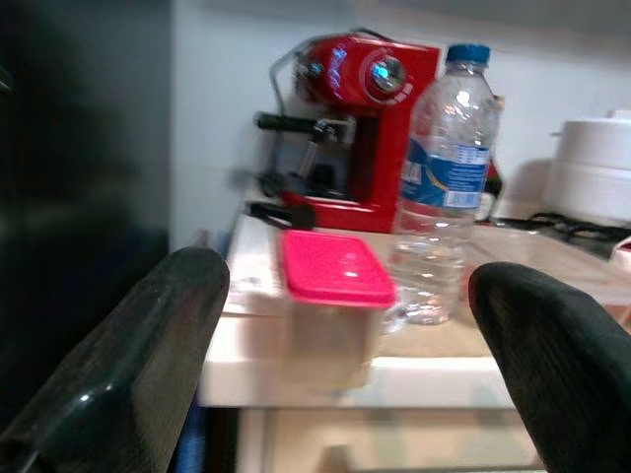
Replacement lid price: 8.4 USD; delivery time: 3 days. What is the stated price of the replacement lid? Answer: The stated price of the replacement lid is 8.4 USD.
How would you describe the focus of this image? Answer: The image is somewhat blurry, with soft edges on many of the objects.
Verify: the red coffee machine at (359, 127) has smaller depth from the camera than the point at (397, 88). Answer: no
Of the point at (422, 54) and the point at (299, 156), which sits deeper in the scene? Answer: the point at (299, 156)
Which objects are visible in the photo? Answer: The photo shows a red coffee machine, a clear plastic bottle with a blue cap, a container with a pink lid, a white rounded appliance or pot, and two dark gripper fingers.
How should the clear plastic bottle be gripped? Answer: Gently, to avoid crushing it.
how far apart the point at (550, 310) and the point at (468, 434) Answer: about 29.1 centimetres
